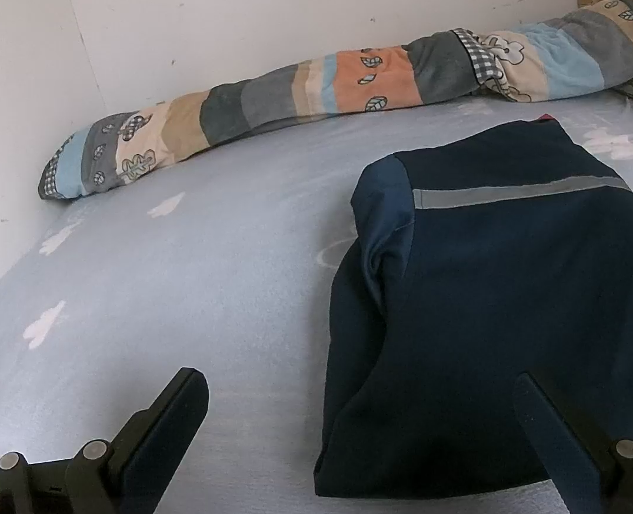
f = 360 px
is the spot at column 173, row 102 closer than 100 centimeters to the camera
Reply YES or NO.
YES

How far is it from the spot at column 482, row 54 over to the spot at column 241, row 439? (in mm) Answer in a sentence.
Taking depth into account, the spot at column 482, row 54 and the spot at column 241, row 439 are 741 millimeters apart.

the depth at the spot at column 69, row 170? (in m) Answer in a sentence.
The spot at column 69, row 170 has a depth from the camera of 0.836 meters.

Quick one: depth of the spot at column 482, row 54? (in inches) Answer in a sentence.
From the viewpoint of this photo, the spot at column 482, row 54 is 23.0 inches away.

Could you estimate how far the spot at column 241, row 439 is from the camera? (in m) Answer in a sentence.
Seen from the camera, the spot at column 241, row 439 lies at a depth of 0.214 meters.

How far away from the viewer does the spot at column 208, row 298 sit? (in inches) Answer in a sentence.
The camera sees the spot at column 208, row 298 at a depth of 13.7 inches.

